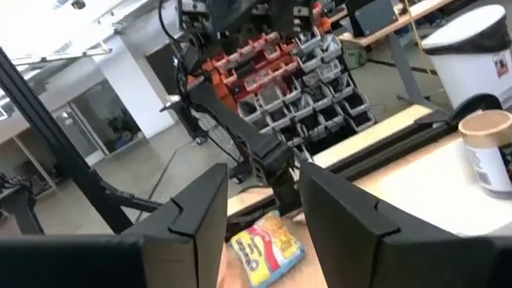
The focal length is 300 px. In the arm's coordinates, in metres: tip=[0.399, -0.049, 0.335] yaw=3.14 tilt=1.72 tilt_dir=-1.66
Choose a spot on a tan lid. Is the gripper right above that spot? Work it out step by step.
Tan lid: at (489, 129)
Spot straight below the gripper: below the image
Offset right in the image ~ 0.261 m
Offset up in the image ~ 0.273 m
Image right, in the arm's axes = (cos(yaw), sin(yaw)) = (cos(3.14), sin(3.14)) = (-1.000, 0.002)
Image up, in the arm's axes = (-sin(yaw), cos(yaw)) = (-0.002, -1.000)
Move = offset right * image right + offset up * image up = 0.261 * (-1.000, 0.002) + 0.273 * (-0.002, -1.000) = (-0.262, -0.272) m
Target = tip + move = (0.399, -0.049) + (-0.262, -0.272) = (0.137, -0.321) m
Distance to move = sqrt((-0.262)**2 + (-0.272)**2) = 0.378 m
Lined up (within 0.02 m)? 0.378 >= 0.02, so no
